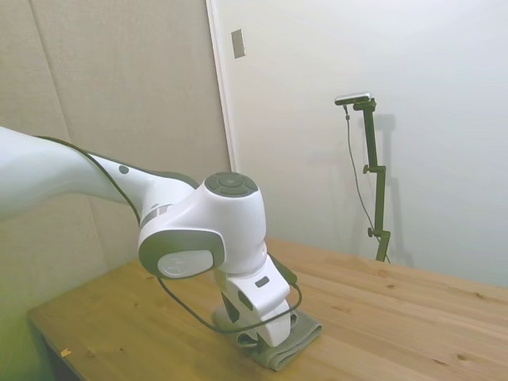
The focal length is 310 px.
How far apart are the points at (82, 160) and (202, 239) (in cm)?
19.2
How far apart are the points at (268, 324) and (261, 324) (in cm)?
3.7
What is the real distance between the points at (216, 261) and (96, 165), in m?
0.211
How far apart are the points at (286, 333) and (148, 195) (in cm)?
29.9
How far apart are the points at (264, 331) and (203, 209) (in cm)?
22.3
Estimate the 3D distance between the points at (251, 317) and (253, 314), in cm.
1.5
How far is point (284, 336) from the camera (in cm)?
47.4
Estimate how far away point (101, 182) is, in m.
0.440
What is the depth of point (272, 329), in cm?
44.9
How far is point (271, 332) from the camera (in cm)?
45.0
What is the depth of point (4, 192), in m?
0.309
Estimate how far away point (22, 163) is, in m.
0.320
